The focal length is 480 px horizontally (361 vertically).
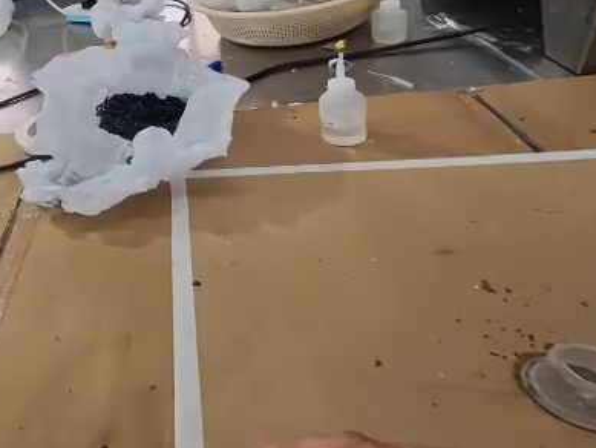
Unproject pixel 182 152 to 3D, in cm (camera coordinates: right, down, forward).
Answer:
(-7.7, -6.6, 39.2)

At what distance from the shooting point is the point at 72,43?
2.773 feet

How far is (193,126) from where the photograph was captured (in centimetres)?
45.0

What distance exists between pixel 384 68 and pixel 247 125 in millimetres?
198

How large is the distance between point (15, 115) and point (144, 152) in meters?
0.315

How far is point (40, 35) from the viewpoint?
2.682 feet

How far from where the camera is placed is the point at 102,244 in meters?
0.415

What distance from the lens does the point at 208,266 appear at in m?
0.404

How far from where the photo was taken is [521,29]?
0.654m

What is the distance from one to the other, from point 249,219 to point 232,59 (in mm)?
346

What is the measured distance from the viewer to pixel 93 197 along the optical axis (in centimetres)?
39.6

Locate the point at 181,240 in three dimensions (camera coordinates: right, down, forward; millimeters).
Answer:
(-85, 24, 423)

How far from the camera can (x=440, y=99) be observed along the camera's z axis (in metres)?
0.559

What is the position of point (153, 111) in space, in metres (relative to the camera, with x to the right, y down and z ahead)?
(-0.133, -0.149, 0.518)

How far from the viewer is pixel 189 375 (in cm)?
35.1
